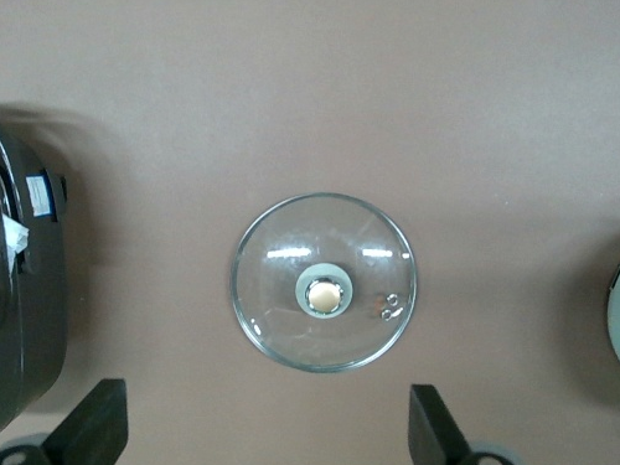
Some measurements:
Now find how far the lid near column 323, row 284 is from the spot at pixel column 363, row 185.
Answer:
Just about 13.9 centimeters.
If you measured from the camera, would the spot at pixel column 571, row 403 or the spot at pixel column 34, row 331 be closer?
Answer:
That's the spot at pixel column 34, row 331.
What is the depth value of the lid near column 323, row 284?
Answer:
It's 57.7 centimeters away.
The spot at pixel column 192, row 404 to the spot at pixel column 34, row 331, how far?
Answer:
It's about 23.3 centimeters.
